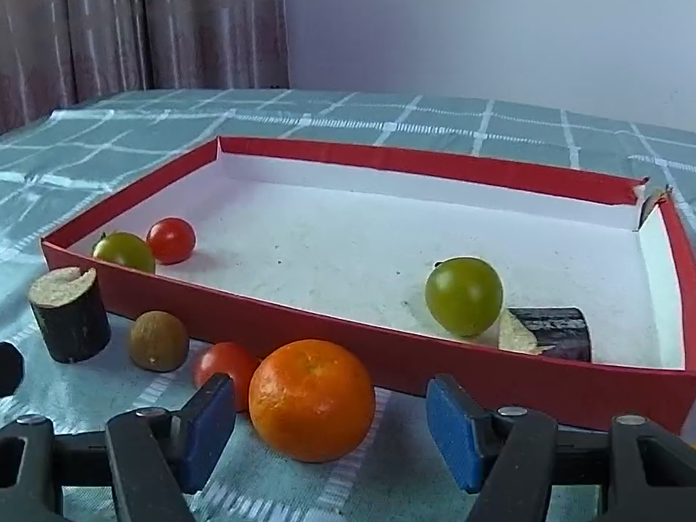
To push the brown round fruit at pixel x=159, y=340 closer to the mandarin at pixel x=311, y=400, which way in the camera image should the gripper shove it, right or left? Right
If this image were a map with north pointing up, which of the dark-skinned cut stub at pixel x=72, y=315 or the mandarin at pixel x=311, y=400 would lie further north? The dark-skinned cut stub
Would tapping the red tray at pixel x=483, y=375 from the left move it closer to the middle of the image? No
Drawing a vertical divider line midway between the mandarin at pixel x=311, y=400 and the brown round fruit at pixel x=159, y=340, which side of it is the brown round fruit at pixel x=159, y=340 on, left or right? Left
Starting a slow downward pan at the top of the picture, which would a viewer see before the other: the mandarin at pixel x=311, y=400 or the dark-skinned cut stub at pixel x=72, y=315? The dark-skinned cut stub
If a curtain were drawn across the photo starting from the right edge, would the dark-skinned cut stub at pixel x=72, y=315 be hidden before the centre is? No
